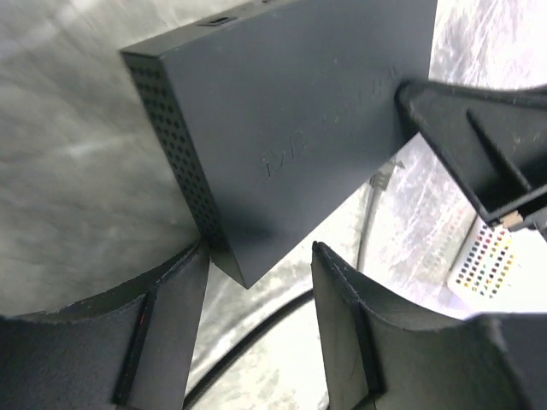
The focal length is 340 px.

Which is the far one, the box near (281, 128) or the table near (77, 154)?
box
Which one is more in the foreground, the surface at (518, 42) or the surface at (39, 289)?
surface at (39, 289)
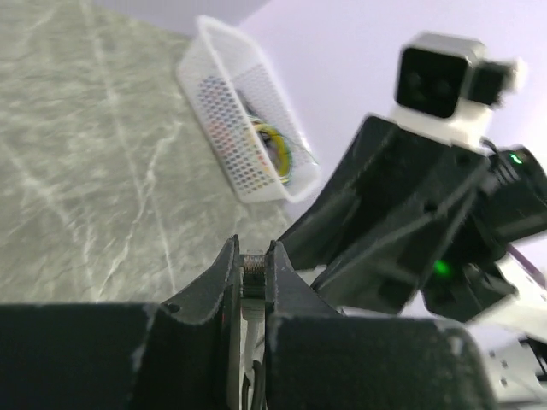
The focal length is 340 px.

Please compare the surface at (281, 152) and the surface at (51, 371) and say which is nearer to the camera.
surface at (51, 371)
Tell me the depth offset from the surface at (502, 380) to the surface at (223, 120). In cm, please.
15.0
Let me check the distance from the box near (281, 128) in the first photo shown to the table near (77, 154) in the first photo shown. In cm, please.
6.8
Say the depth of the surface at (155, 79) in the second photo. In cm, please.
54.6
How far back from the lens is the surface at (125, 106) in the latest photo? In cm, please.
45.9
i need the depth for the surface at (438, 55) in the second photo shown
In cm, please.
18.5
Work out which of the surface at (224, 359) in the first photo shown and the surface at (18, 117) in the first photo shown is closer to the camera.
surface at (18, 117) in the first photo shown
